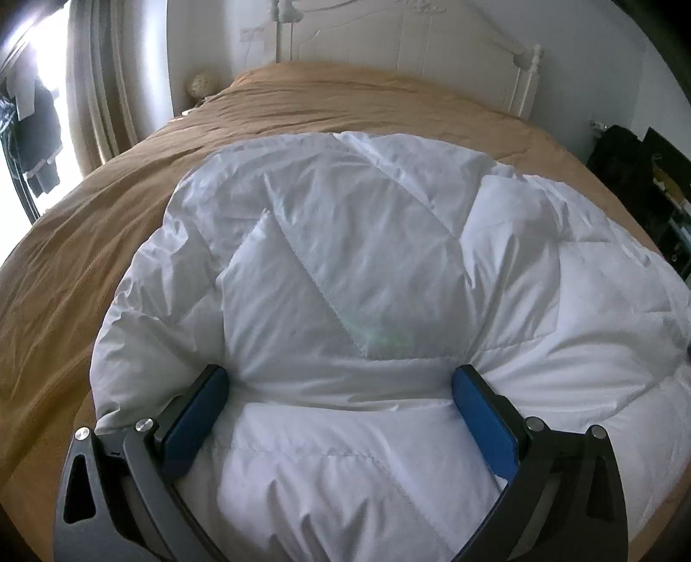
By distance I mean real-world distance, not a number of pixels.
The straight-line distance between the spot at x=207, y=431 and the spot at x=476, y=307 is 12.0cm.
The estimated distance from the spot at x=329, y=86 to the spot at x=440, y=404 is 84.8cm.
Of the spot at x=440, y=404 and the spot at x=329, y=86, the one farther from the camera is the spot at x=329, y=86.
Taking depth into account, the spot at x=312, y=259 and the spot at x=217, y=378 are 6.2cm apart.
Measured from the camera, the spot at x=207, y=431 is 7.8cm away.
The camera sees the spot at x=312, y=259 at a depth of 11.3cm.
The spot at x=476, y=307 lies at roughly 10.8cm from the camera.
